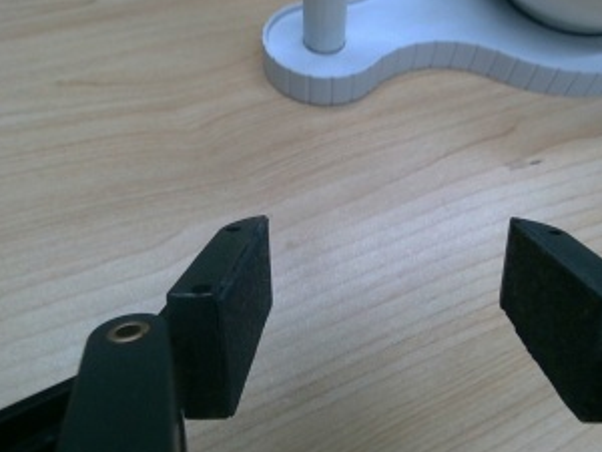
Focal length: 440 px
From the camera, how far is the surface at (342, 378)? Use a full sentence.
From the lens, the surface at (342, 378) is about 143 mm away.
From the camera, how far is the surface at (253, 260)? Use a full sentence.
From the lens, the surface at (253, 260) is about 90 mm away.
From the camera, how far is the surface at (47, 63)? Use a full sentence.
From the lens, the surface at (47, 63) is about 214 mm away.
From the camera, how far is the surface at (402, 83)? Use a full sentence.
From the lens, the surface at (402, 83) is about 211 mm away.
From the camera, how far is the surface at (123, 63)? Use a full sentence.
From the lens, the surface at (123, 63) is about 215 mm away.
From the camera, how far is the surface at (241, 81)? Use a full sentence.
From the lens, the surface at (241, 81) is about 210 mm away.
